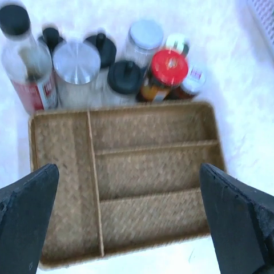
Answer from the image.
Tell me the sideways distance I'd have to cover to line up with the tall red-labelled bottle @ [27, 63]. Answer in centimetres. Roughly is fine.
Roughly 13 centimetres left for the tall red-labelled bottle @ [27, 63].

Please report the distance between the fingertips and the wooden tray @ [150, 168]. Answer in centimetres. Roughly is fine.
Distance is 36 centimetres.

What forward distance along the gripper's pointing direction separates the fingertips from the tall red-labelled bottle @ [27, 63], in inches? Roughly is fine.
7 inches more.

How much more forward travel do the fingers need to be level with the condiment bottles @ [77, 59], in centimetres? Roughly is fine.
Something like 24 centimetres.

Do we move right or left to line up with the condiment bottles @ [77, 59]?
That's left.

